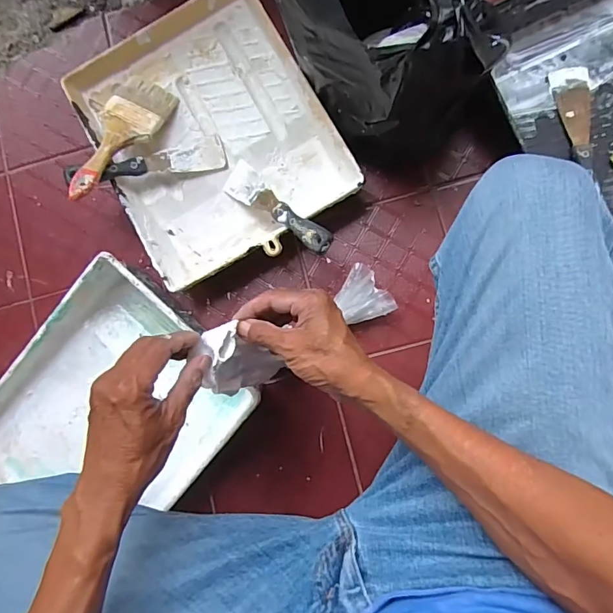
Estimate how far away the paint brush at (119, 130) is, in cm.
59.6
